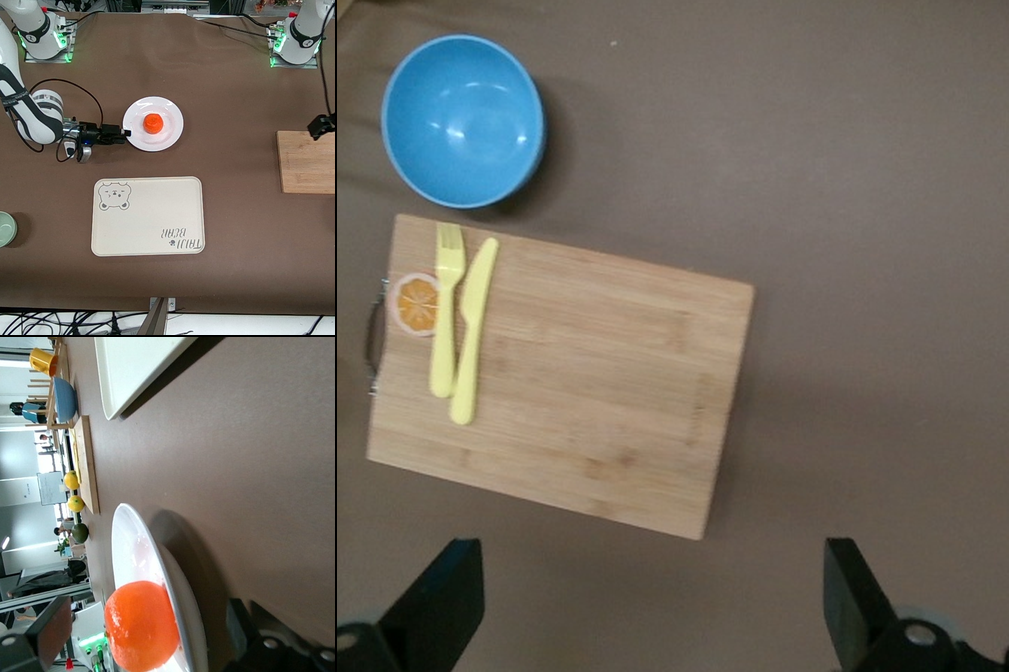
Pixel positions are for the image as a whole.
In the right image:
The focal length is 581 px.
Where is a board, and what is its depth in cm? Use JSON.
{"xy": [597, 399], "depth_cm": 52.6}
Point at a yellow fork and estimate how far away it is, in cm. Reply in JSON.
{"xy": [446, 308], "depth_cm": 52.3}
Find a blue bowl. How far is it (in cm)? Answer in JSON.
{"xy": [461, 120], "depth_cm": 50.8}
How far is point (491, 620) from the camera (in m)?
0.577
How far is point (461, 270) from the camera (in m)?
0.519
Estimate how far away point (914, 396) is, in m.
0.509
